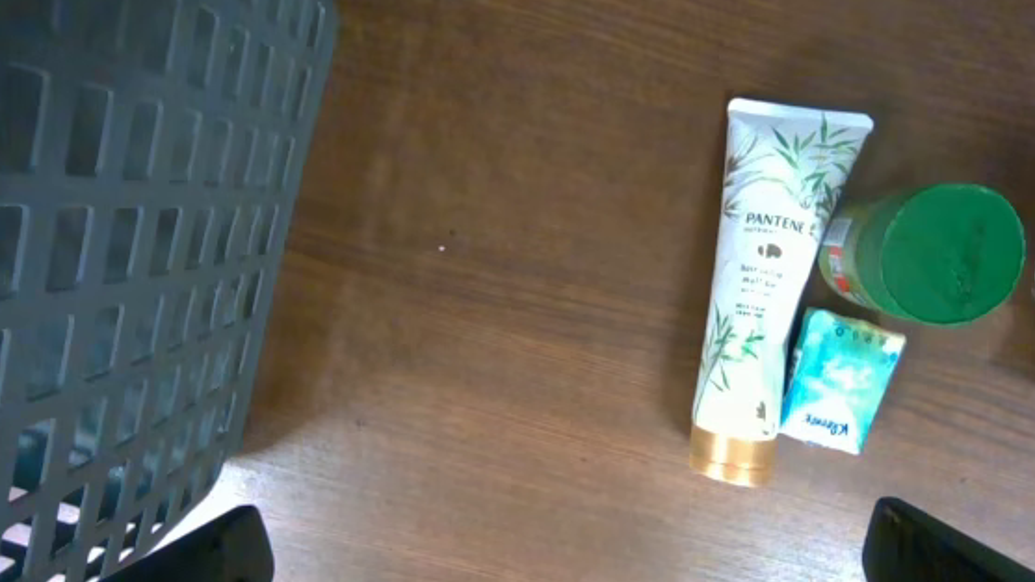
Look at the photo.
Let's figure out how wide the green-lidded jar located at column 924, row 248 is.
around 5.9 cm

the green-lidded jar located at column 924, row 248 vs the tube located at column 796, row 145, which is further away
the tube

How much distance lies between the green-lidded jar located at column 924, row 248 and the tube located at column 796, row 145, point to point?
around 9.0 cm

